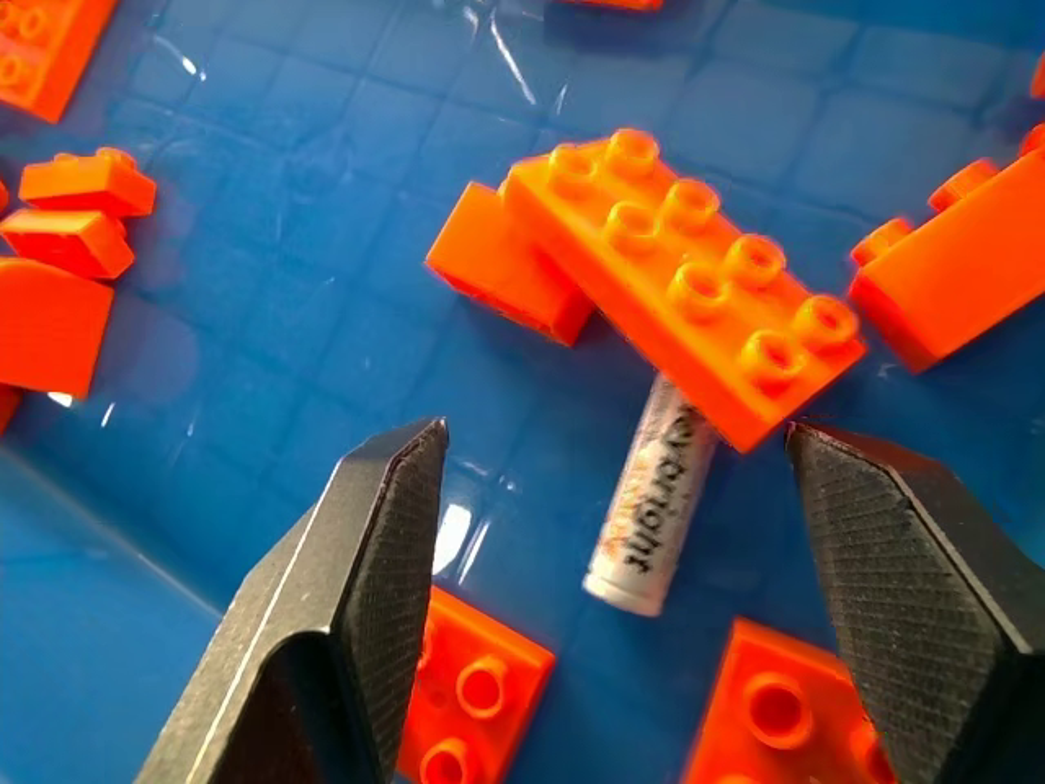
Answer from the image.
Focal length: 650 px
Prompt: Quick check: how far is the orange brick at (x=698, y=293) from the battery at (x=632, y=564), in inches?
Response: 1.8

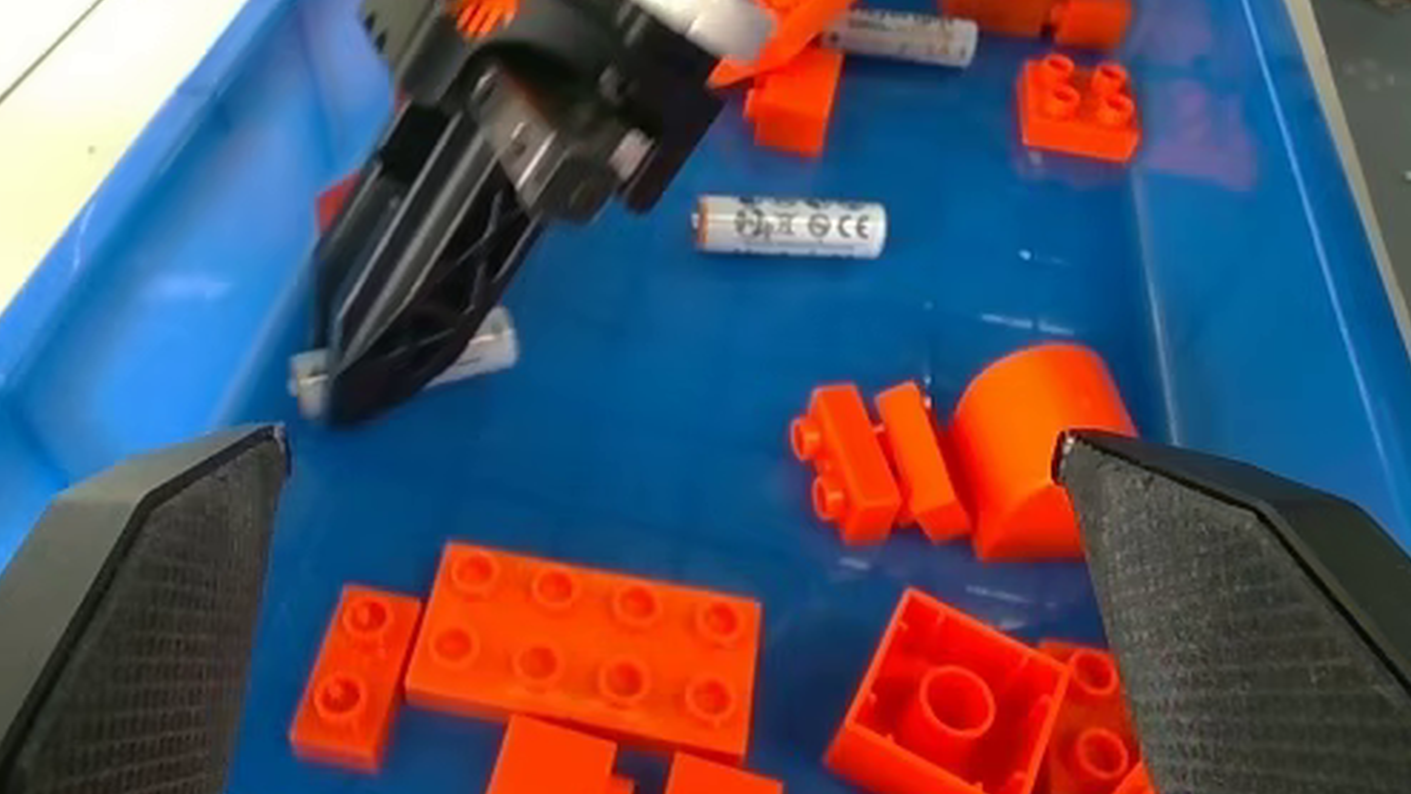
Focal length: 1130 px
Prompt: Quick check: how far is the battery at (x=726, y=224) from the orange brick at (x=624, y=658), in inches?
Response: 4.5

